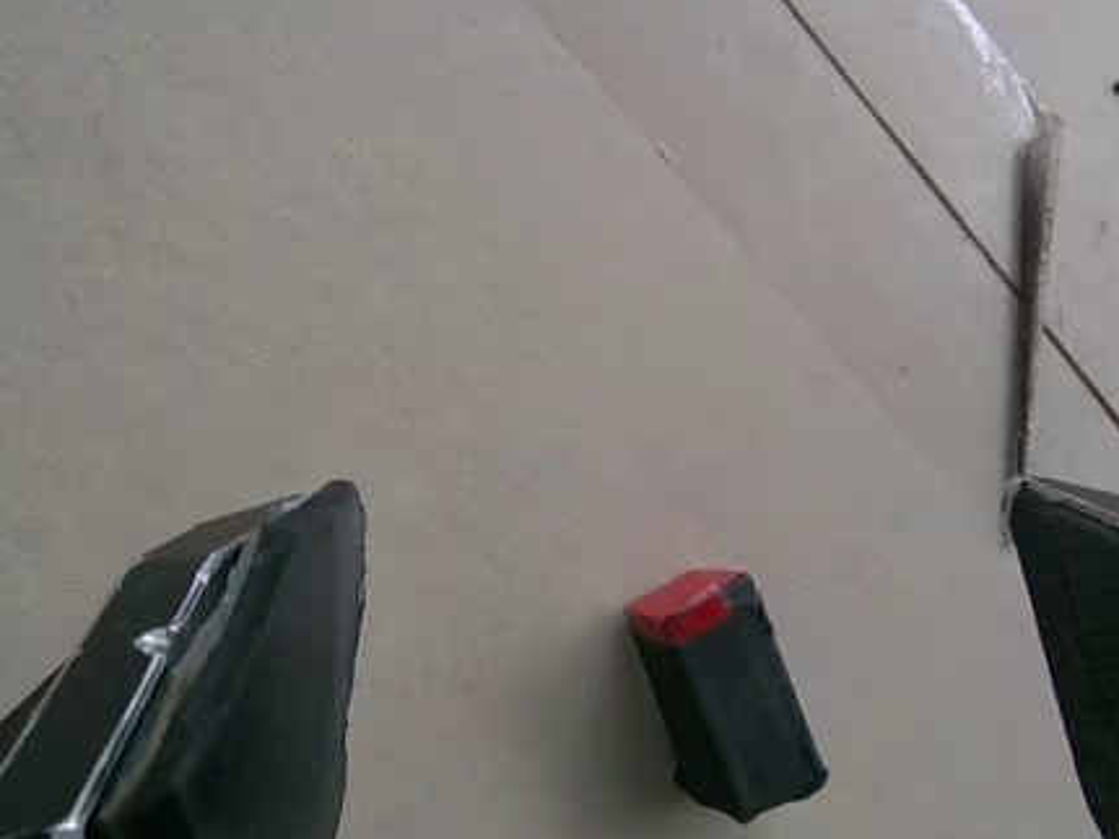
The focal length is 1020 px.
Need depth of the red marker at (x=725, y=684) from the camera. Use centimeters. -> ~13.9 cm
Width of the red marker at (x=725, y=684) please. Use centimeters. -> ~1.9 cm
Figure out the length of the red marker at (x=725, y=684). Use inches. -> ~1.3 in
